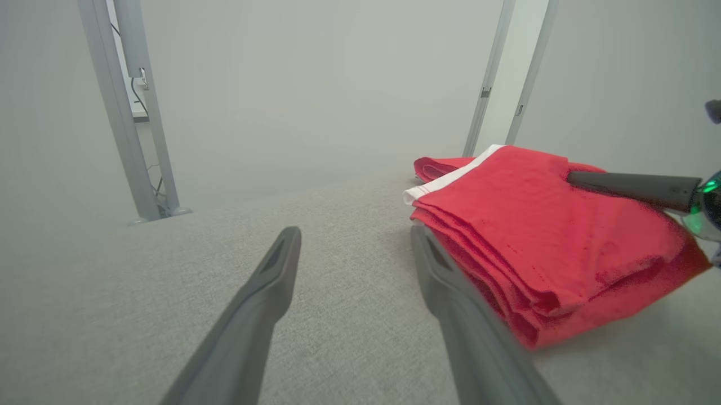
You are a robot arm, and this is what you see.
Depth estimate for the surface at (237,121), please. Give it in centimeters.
53.5 cm
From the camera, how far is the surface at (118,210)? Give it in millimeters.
463 mm
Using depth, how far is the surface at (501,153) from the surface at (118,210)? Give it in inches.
23.1 in
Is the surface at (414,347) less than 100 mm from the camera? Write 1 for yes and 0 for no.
0
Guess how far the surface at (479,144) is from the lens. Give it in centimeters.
105.0 cm
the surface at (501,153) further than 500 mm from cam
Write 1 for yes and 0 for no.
0
